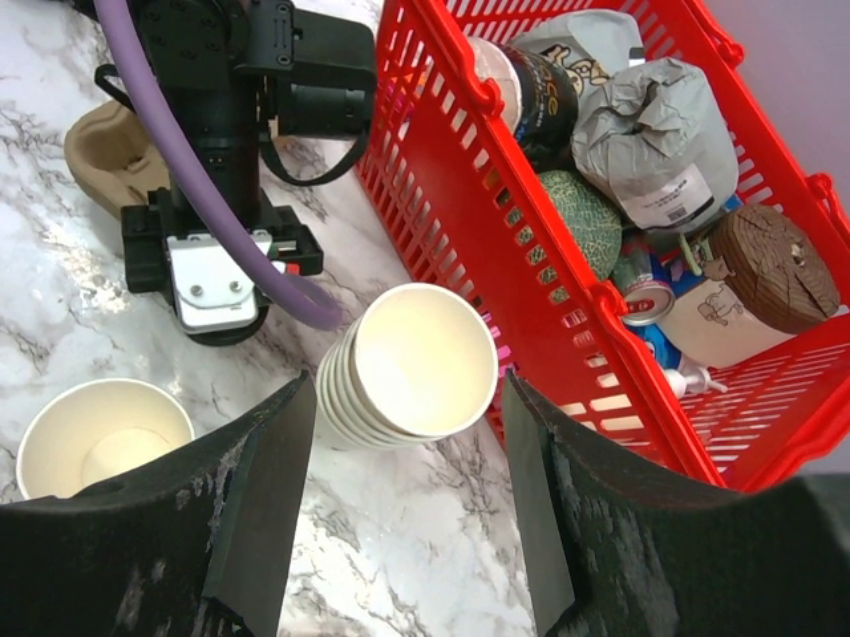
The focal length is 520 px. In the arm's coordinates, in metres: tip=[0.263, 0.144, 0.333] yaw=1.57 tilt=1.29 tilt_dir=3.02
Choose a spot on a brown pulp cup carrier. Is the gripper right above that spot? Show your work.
Brown pulp cup carrier: pixel (113, 159)
Spot straight below the gripper: (265, 488)
Gap right in the picture ≈ -0.155 m
Gap up in the picture ≈ 0.250 m
Picture right, in the arm's axes = (cos(yaw), sin(yaw)) = (cos(1.57), sin(1.57)) = (0.001, 1.000)
Picture up, in the arm's axes = (-sin(yaw), cos(yaw)) = (-1.000, 0.001)
Move = gap right * picture right + gap up * picture up = -0.155 * (0.001, 1.000) + 0.250 * (-1.000, 0.001) = (-0.250, -0.155) m
Goal = tip + move = (0.263, 0.144) + (-0.250, -0.155) = (0.013, -0.011) m
Distance to move = sqrt((-0.250)^2 + (-0.155)^2) = 0.294 m
Lined up (within 0.02 m)? 0.294 >= 0.02, so no
